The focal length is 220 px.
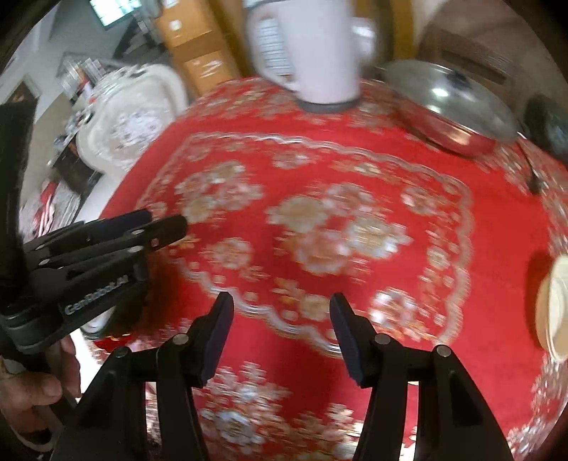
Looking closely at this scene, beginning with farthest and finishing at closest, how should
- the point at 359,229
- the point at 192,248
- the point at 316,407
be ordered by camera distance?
the point at 192,248 > the point at 359,229 > the point at 316,407

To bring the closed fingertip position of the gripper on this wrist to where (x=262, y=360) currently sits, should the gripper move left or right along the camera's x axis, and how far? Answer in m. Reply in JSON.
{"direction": "left", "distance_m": 0.021}

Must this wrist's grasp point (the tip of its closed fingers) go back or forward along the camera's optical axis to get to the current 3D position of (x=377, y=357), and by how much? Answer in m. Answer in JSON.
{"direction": "back", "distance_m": 0.061}

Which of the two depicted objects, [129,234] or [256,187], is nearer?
[129,234]

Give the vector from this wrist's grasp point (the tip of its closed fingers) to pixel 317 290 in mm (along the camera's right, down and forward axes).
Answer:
(37, 16, 96)

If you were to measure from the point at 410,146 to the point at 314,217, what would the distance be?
0.201 m

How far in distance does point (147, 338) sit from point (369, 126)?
479 mm

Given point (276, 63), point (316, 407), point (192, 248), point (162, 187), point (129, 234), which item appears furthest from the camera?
point (276, 63)

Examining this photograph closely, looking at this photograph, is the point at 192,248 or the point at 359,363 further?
the point at 192,248

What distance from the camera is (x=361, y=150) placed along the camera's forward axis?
0.964 feet

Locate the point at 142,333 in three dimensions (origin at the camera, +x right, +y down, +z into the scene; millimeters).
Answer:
(-202, 135, 250)

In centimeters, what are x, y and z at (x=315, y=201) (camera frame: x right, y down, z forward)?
(4.3, -4.9, 27.3)

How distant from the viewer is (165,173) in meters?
0.396

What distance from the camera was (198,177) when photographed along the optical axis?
1.158 ft

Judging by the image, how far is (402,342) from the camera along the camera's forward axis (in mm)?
178

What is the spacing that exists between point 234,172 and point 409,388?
0.376m

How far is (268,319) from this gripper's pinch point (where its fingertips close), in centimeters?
10.7

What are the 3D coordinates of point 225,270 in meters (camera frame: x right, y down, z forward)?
(-0.070, 0.037, 0.262)

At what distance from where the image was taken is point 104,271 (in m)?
0.064

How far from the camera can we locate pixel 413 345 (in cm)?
17.3

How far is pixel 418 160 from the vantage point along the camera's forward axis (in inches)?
10.33

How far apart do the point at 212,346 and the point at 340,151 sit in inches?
12.09

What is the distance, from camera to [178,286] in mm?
269

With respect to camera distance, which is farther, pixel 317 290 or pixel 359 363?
pixel 317 290

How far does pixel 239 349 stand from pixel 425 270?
8.76 inches

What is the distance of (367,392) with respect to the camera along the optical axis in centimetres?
16.5

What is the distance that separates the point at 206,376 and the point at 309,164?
0.296 m
